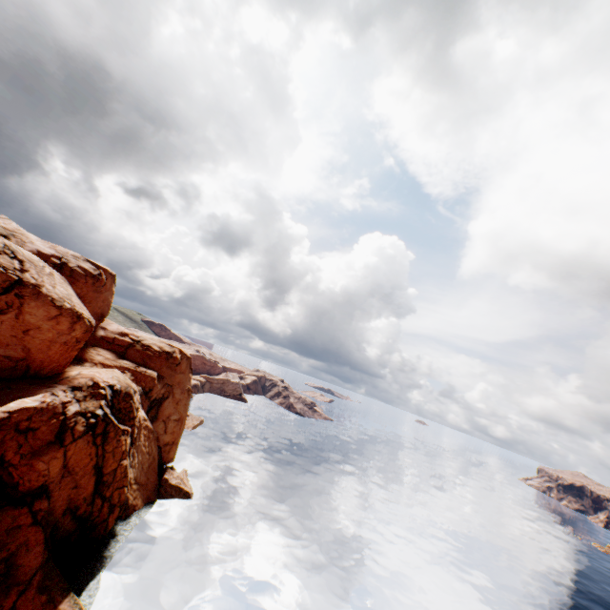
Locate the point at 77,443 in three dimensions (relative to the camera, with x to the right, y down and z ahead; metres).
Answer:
(-21.51, 13.12, 28.86)

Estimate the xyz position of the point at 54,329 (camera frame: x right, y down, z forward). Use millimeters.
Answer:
(-26763, 2600, 32625)

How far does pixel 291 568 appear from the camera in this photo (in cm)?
3866

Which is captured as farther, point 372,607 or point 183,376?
point 183,376

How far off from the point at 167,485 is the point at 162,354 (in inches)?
803

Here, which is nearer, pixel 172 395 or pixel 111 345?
pixel 111 345

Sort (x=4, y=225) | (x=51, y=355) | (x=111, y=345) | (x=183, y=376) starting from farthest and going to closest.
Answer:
(x=183, y=376)
(x=111, y=345)
(x=4, y=225)
(x=51, y=355)

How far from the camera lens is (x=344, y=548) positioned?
4719 cm

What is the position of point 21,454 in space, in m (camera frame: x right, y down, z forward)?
(-23.46, 12.34, 25.23)

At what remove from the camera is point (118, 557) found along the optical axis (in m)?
31.5

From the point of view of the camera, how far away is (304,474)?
7169cm

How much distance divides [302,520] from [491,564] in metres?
39.8

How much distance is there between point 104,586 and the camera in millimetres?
27859

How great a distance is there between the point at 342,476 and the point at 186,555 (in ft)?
173

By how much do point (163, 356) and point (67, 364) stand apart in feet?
59.4

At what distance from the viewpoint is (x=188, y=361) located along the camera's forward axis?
59.8m

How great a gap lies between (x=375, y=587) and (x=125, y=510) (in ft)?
111

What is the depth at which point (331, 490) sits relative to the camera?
67750mm

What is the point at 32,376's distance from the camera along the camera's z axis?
104 feet

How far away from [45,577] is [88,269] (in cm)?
3271

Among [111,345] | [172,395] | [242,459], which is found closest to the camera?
[111,345]

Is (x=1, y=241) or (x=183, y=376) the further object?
(x=183, y=376)

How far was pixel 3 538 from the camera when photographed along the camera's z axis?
76.5 feet
